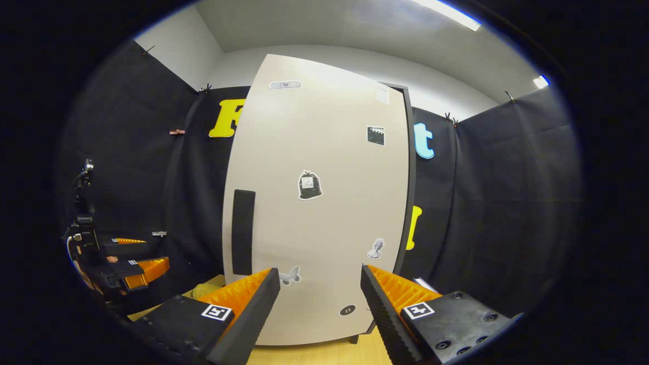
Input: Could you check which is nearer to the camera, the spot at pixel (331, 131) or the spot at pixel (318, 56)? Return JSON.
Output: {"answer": "spot at pixel (331, 131)"}
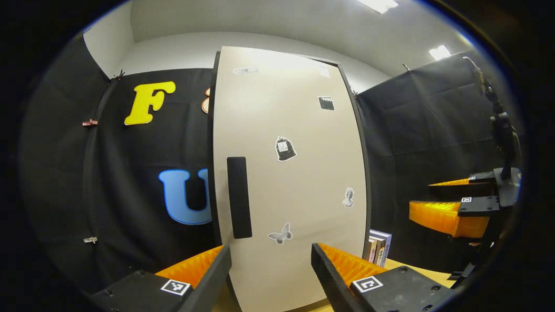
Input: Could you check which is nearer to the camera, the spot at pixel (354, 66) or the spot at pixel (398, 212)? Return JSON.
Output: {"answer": "spot at pixel (398, 212)"}
